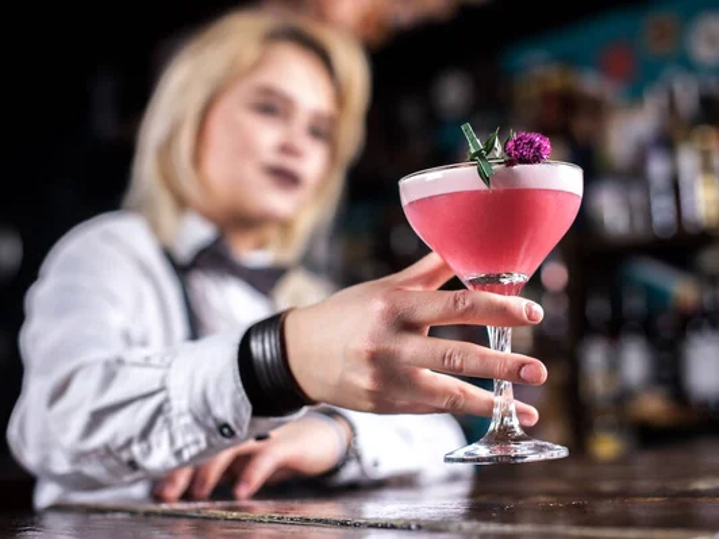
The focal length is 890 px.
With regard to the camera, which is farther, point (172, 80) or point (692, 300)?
point (692, 300)

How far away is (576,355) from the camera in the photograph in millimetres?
3449

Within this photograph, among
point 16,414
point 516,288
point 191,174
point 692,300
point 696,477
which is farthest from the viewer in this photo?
point 692,300

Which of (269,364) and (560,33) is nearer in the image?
(269,364)

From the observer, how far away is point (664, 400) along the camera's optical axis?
3208 millimetres

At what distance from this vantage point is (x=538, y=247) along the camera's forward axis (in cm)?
93

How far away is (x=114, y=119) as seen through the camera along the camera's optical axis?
5590 millimetres

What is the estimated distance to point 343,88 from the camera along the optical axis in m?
2.13

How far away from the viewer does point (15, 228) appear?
5709 mm

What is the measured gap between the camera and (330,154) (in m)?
2.21

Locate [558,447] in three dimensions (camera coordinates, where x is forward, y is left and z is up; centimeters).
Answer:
(88, -20, -18)

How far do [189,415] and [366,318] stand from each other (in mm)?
396

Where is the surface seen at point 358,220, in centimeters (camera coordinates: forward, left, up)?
(487, 0, 26)

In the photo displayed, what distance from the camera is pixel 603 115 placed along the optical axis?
3.79m

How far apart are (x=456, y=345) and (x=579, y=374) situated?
279 cm

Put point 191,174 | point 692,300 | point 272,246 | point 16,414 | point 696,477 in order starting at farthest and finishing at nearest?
point 692,300 → point 272,246 → point 191,174 → point 16,414 → point 696,477

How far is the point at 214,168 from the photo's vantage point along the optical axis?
1946mm

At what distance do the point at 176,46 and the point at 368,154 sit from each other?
154 cm

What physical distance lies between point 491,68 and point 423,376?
350 centimetres

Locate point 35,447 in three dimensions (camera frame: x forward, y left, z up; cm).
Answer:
(136, 49, -27)

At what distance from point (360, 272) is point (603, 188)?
1419 millimetres

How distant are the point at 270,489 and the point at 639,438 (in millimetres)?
2106
